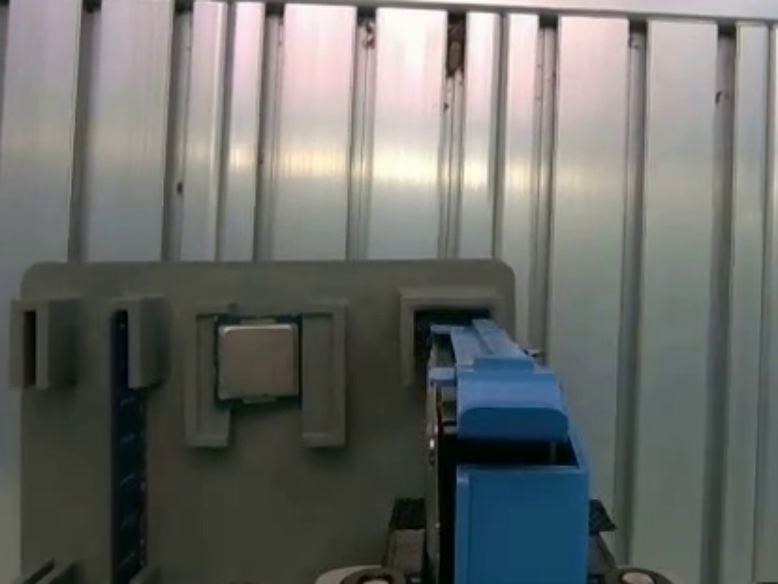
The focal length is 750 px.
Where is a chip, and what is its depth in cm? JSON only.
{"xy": [256, 359], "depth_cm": 30.3}
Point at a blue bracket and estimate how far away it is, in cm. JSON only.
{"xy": [506, 479], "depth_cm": 11.5}
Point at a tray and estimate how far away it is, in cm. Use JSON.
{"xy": [93, 500], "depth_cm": 30.9}
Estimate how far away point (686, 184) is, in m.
0.328
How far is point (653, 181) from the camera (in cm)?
32.8
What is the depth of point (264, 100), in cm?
32.7
